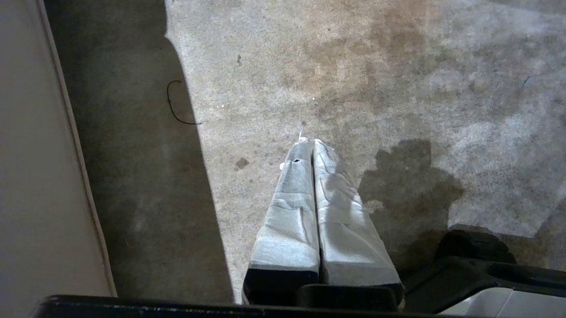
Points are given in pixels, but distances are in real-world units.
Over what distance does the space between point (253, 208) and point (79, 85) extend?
1.306 ft

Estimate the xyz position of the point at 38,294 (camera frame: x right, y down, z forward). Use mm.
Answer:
(-249, 135, 290)

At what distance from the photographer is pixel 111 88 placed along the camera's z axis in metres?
0.531

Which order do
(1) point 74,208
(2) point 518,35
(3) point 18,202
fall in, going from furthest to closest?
1. (2) point 518,35
2. (1) point 74,208
3. (3) point 18,202

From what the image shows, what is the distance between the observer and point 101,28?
0.522m

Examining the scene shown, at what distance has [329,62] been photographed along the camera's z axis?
0.520 m

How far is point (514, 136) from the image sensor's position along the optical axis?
52.7 centimetres

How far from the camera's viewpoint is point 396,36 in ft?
1.687

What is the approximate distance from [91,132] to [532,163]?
835mm

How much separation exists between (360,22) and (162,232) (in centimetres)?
54.1

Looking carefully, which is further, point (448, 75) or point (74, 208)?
point (448, 75)

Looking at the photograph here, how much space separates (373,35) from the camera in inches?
20.27

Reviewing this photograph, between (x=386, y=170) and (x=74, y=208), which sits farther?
(x=386, y=170)

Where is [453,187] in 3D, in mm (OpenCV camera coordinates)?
(323, 46, 538)

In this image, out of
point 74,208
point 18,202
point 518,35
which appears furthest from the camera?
point 518,35

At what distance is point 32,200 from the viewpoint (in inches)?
11.90

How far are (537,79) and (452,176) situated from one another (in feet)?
0.762

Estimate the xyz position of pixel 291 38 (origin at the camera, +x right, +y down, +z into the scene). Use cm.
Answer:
(1.5, -22.6, 51.8)

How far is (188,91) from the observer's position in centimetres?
53.0

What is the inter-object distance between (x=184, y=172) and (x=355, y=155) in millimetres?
325

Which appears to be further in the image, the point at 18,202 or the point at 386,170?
the point at 386,170

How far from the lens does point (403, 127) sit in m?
0.529

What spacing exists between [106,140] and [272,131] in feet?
1.037
